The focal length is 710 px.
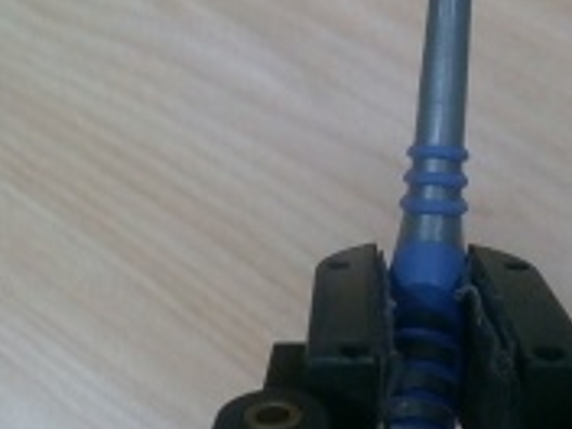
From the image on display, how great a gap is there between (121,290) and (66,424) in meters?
0.04

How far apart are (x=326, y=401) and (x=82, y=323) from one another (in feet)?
0.52

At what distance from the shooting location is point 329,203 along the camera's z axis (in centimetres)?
22.2

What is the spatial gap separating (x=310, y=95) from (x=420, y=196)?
5.34 inches

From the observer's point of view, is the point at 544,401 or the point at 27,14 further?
the point at 27,14

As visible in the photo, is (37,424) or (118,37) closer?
(37,424)

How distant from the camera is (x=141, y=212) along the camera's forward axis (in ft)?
0.75

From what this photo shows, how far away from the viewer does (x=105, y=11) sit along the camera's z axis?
0.834ft

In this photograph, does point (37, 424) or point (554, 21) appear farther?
point (554, 21)

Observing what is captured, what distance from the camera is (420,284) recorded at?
9.9 centimetres

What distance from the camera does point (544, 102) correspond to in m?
0.22

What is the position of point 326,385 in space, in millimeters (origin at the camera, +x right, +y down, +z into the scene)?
(5, 18, 75)

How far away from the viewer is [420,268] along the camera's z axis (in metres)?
0.10

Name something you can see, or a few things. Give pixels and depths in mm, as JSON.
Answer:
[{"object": "toothbrush", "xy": [437, 193], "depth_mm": 103}]

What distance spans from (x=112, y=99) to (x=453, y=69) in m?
0.16

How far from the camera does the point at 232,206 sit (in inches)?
8.87

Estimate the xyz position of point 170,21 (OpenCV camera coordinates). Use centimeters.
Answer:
(-3.8, -6.5, 25.0)

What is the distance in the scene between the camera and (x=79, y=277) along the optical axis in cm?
22.4
